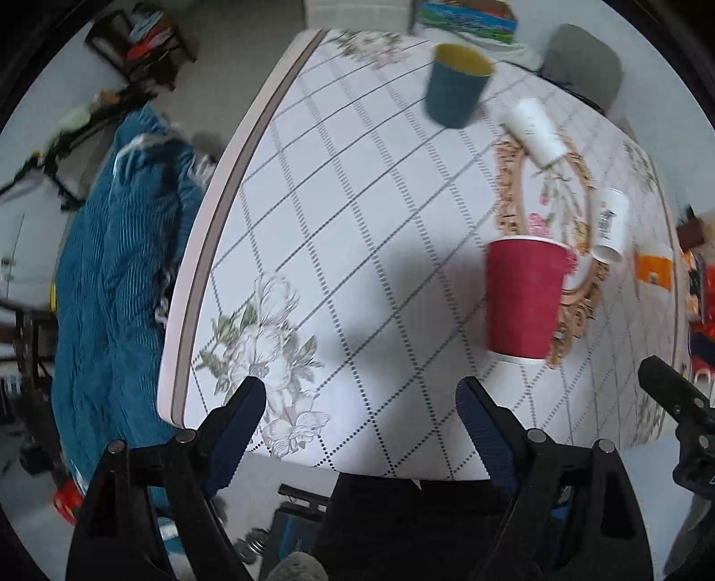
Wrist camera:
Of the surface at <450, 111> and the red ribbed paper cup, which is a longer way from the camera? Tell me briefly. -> The surface at <450, 111> sits farther back.
